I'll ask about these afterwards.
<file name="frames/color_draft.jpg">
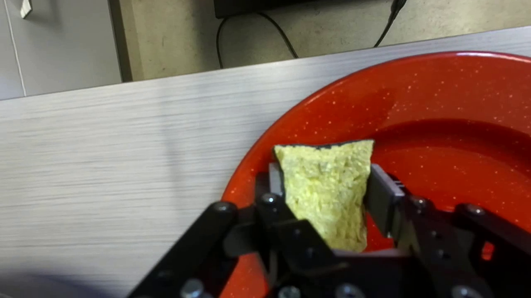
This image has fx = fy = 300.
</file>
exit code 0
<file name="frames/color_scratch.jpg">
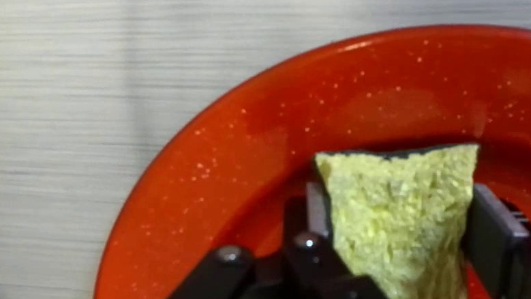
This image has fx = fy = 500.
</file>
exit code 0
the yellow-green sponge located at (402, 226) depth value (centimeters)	15
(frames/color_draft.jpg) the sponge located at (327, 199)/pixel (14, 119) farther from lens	pixel (14, 119)
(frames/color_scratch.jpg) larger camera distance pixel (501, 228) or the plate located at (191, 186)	plate located at (191, 186)
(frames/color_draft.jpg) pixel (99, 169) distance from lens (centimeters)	21
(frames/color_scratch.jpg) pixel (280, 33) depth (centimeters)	18
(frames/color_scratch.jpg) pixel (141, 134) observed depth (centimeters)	20
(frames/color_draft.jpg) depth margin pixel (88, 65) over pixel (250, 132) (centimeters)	75
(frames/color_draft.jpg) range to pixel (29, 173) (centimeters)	22
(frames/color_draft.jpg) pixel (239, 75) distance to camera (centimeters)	19
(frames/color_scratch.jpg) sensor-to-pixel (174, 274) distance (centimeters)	18
